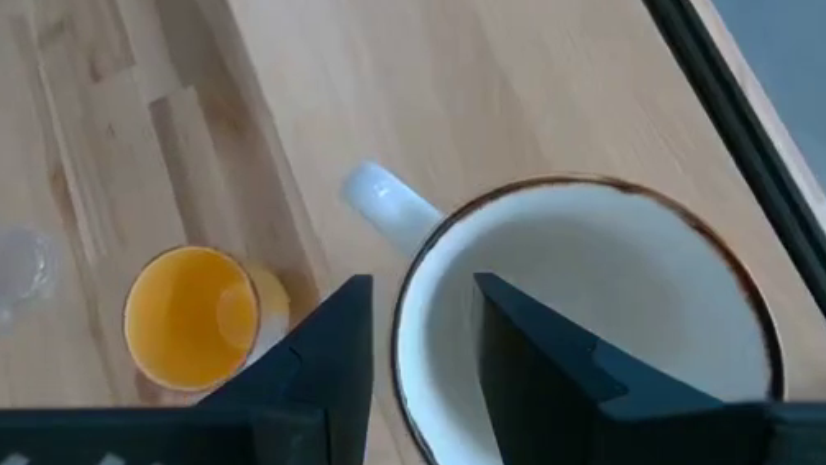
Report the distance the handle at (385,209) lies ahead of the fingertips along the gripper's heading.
~14 cm

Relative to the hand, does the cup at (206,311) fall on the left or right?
Left

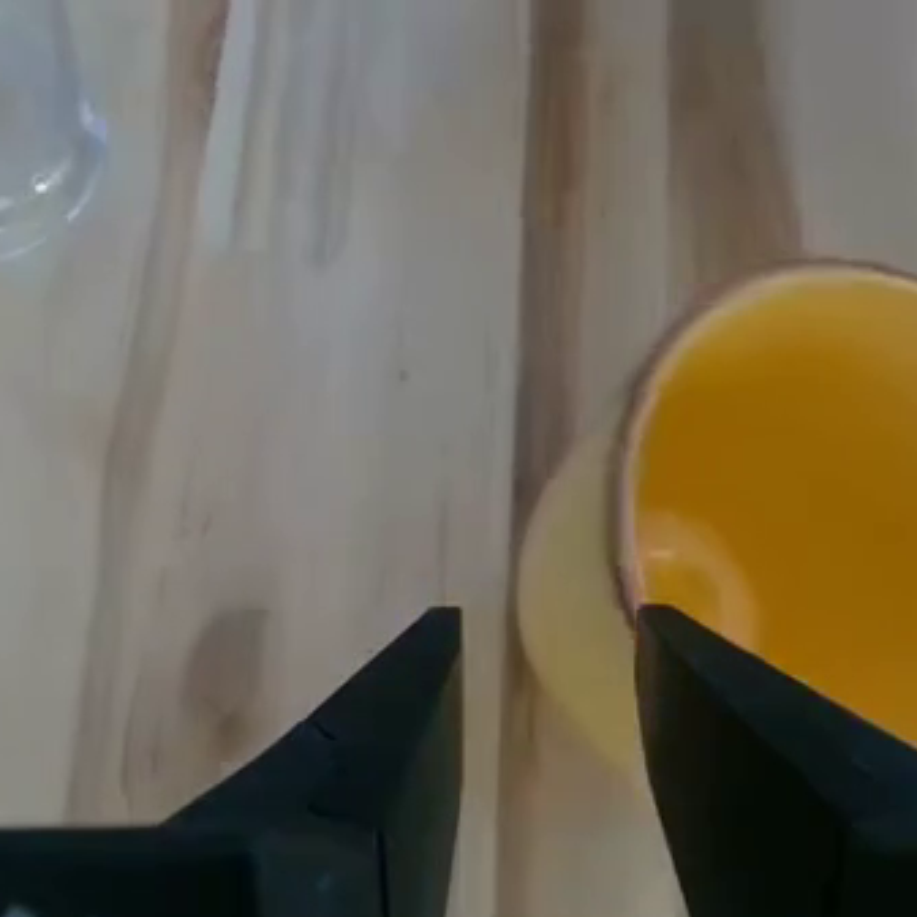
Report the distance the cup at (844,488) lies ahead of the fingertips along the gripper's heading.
~7 cm

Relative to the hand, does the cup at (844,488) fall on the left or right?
Right

